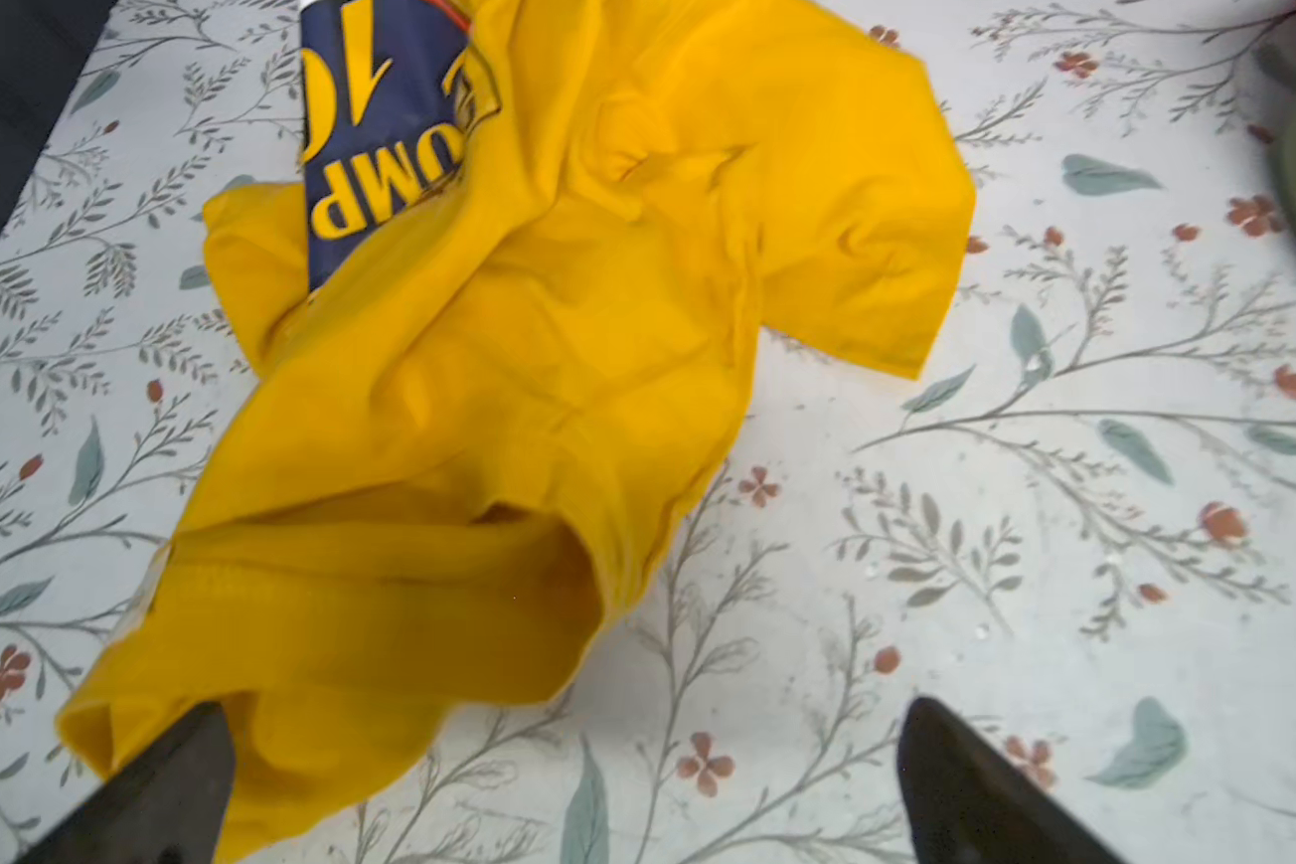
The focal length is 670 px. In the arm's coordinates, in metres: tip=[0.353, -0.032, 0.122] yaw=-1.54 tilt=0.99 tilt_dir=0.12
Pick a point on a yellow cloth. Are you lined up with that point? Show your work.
Yellow cloth: pixel (472, 449)
Where the gripper would land if lowered vertically: (609, 754)
Offset right in the picture ≈ -0.024 m
Offset up in the picture ≈ 0.058 m
Picture right, in the arm's axes = (cos(yaw), sin(yaw)) = (cos(-1.54), sin(-1.54)) = (0.031, -1.000)
Picture up, in the arm's axes = (-sin(yaw), cos(yaw)) = (1.000, 0.031)
Move = offset right * picture right + offset up * picture up = -0.024 * (0.031, -1.000) + 0.058 * (1.000, 0.031) = (0.057, 0.026) m
New position = tip + move = (0.353, -0.032) + (0.057, 0.026) = (0.410, -0.006) m
Length of the move = sqrt(0.057^2 + 0.026^2) = 0.063 m
Lined up (within 0.02 m)? 0.063 >= 0.02, so no
